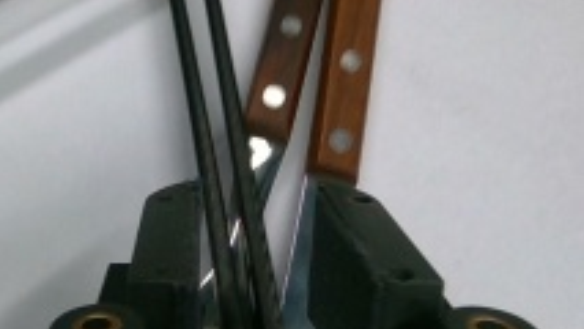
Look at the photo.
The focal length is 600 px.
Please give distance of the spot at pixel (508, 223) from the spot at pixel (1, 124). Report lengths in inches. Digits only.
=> 5.4
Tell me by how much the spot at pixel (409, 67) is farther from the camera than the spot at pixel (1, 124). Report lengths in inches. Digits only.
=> 1.6
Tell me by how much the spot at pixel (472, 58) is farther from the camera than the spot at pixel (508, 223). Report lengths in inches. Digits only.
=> 1.2
